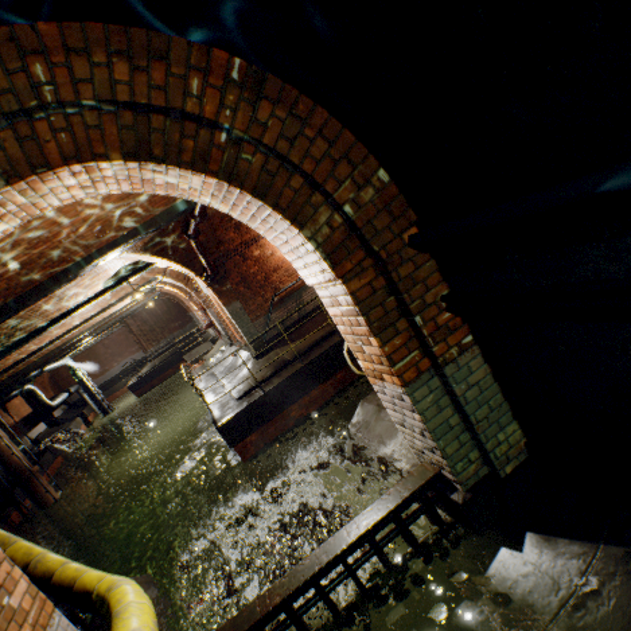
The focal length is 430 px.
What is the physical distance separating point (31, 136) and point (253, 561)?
532cm

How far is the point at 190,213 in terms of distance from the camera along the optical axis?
840cm

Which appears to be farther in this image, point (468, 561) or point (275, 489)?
point (275, 489)

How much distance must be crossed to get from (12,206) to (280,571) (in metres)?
4.44

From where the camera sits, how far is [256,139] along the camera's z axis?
2.83m

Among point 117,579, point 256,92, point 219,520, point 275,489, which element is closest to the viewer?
point 256,92

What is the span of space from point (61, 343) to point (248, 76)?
21.0 metres

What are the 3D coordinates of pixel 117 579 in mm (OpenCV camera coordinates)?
(-2109, 2810, 4225)

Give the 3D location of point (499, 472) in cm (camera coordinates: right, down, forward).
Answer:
(150, 130, 349)

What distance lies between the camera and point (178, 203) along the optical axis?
7.66m

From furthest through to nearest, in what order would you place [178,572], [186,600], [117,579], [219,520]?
1. [219,520]
2. [178,572]
3. [186,600]
4. [117,579]

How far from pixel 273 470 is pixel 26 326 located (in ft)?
24.0

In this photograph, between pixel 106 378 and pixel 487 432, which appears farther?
pixel 106 378

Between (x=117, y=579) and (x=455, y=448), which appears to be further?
(x=117, y=579)

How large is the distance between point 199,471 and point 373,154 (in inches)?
923

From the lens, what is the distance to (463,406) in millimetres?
3375

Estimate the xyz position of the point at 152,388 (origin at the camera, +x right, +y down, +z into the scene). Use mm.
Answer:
(-12984, 5835, 33186)

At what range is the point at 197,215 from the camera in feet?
27.6

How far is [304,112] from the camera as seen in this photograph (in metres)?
2.91

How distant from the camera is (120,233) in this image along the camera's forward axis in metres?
7.24

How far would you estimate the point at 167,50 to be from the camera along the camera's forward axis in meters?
2.64

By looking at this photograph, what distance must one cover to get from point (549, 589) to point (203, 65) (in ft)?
13.4

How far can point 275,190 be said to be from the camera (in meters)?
3.01
